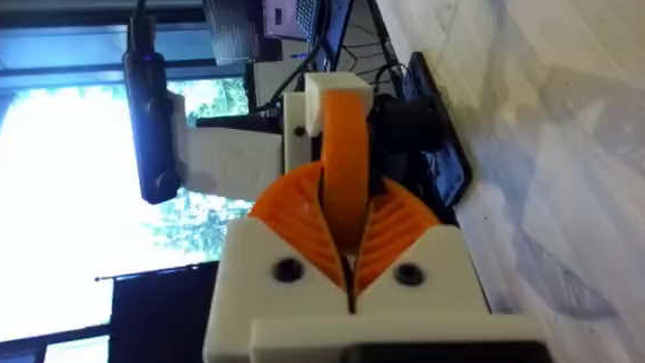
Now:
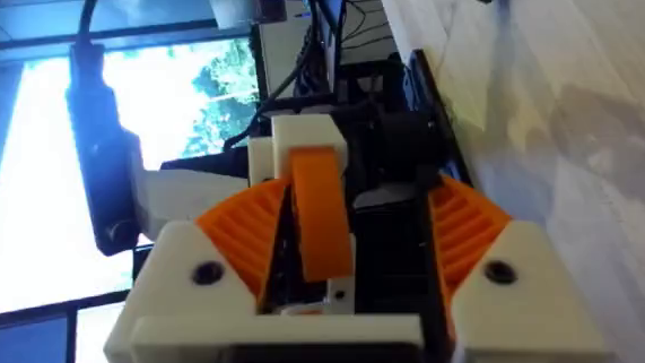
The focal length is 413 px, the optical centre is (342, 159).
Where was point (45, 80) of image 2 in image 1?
[36, 107]
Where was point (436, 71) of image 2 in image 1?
[434, 67]
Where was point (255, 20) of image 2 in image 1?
[252, 59]
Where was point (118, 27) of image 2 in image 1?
[113, 62]
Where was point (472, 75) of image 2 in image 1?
[467, 61]
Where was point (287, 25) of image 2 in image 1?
[282, 64]
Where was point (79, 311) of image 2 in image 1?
[48, 347]
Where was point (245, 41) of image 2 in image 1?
[239, 81]
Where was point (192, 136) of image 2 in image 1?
hidden
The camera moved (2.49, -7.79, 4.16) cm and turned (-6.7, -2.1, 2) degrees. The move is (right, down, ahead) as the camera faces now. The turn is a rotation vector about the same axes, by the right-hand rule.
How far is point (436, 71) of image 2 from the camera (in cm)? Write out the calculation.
Match in image 1: (434, 67)
Lens distortion: small
Corrected for the turn = (434, 67) rotated by (6.7, 2.1, -2) degrees = (449, 10)
Shift in y = 10 - 71 = -61 px
Pixels from centre = 10 - 159 = -149 px
Depth = (focal length · move down - pixels from centre · move ahead) / shift = (413 · (-7.79) - (-149) · 4.16) / (-61) = (-3217.27 - (-619.84)) / (-61) = -2597.43 / (-61) = 42.6 cm
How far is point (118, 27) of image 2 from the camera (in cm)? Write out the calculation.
Match in image 1: (113, 62)
Lens distortion: small
Corrected for the turn = (113, 62) rotated by (6.7, 2.1, -2) degrees = (121, 20)
Shift in y = 20 - 27 = -7 px, too small to triangulate
Estimated depth ≈ 361.1 cm
